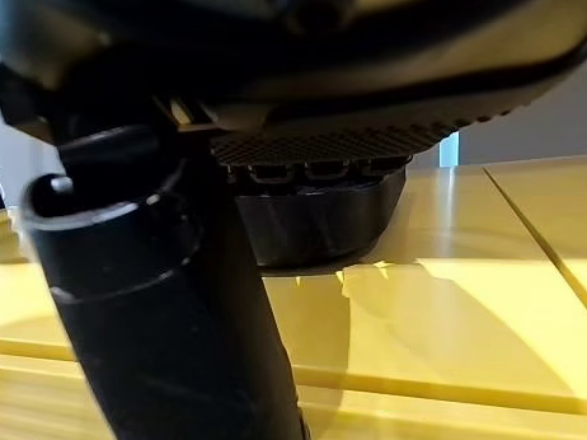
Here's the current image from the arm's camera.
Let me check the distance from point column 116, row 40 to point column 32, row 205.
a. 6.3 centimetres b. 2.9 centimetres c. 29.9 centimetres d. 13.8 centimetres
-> b. 2.9 centimetres
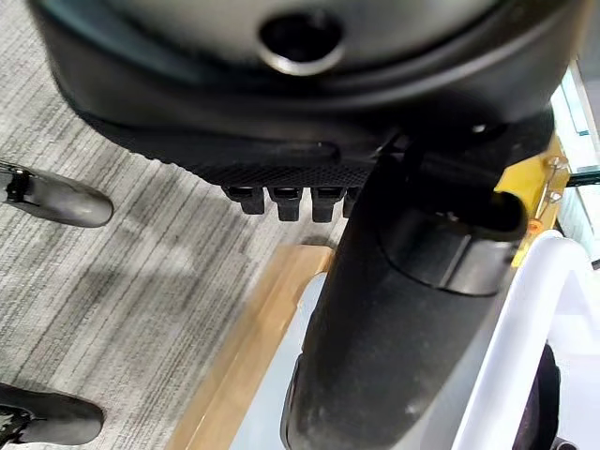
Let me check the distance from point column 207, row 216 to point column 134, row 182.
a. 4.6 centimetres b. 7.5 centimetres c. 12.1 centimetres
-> c. 12.1 centimetres
